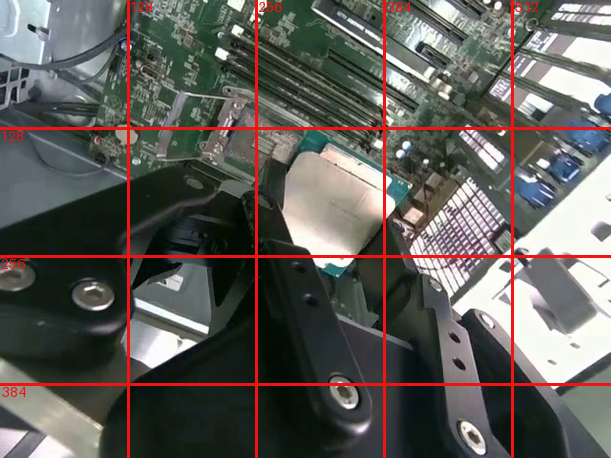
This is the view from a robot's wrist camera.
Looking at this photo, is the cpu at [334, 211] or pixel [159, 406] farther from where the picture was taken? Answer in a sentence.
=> It would be the cpu at [334, 211].
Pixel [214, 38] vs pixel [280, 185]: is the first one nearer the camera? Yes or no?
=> No
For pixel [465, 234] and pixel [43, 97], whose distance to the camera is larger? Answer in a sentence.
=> Pixel [43, 97], it's more distant.
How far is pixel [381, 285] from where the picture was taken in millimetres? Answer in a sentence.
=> It's 139 mm away.
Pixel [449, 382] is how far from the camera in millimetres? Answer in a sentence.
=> I'd say 79 mm.
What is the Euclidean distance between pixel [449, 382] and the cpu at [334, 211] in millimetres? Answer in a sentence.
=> That's roughly 82 mm.
